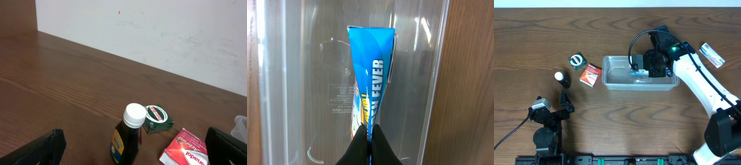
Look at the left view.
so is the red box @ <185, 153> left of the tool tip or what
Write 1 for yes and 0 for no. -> 0
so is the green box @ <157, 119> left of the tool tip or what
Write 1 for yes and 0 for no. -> 0
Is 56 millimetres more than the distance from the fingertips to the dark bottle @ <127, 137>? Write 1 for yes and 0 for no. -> 0
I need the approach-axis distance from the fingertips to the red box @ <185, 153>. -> 10.4 centimetres
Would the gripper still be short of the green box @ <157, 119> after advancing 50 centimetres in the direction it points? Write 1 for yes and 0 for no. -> 0
